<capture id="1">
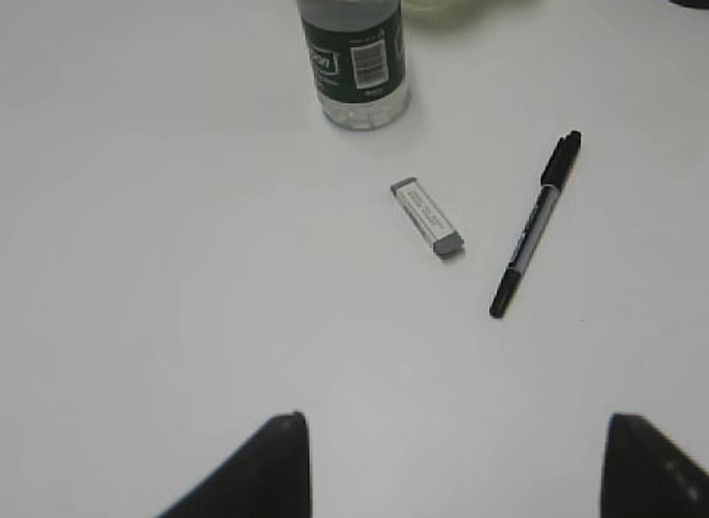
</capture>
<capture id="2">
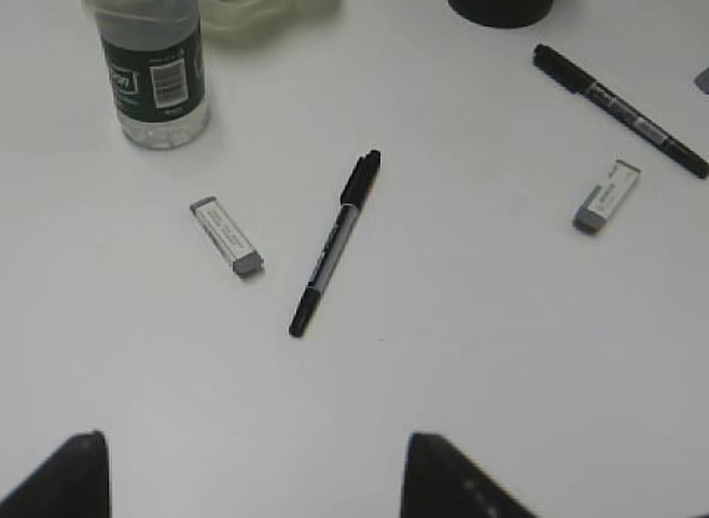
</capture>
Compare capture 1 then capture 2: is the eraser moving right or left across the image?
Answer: left
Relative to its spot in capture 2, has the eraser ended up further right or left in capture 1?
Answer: right
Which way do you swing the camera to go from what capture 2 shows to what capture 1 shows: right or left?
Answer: left
